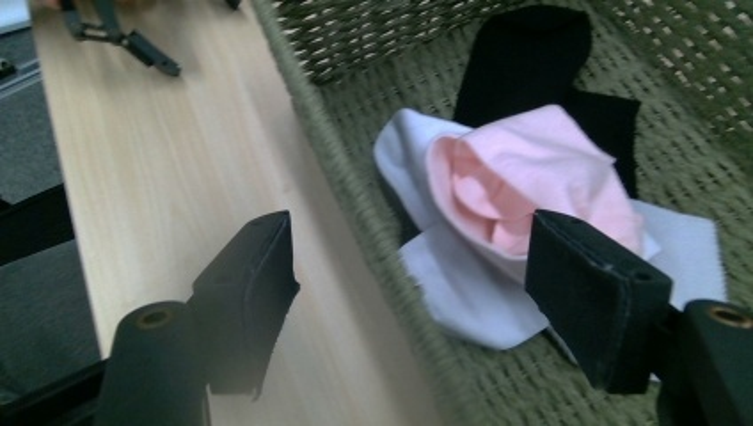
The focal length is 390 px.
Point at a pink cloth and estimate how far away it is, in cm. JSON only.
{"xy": [526, 164], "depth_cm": 19.6}
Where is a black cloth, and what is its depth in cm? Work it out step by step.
Location: (531, 45)
Endpoints: (473, 47), (635, 116)
Size in the image = √((635 - 473)² + (116 - 47)²) = 176 px
True size ≈ 12.1 cm
Depth = focal length · true size / size in the image = 390 · 12.1 / 176 = 26.8 cm
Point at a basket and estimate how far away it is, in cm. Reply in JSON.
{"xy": [372, 54], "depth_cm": 28.4}
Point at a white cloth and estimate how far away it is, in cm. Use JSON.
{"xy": [482, 307], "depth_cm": 21.4}
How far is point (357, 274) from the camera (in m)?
0.251
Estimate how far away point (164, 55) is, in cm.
29.1
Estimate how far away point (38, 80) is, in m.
1.166
